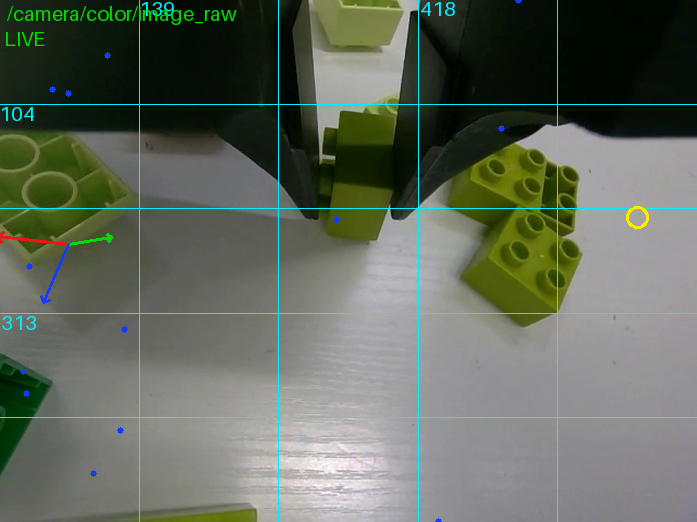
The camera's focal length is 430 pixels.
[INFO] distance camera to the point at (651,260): 199 millimeters
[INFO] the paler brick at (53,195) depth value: 118 millimeters
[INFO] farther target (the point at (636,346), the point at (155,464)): The point at (636,346)
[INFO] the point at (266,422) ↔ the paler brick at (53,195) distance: 88 millimeters
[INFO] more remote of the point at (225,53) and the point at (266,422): The point at (266,422)
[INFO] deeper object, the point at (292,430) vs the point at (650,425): The point at (650,425)
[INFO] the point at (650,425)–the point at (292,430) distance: 137 millimeters
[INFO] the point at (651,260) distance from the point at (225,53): 227 millimeters
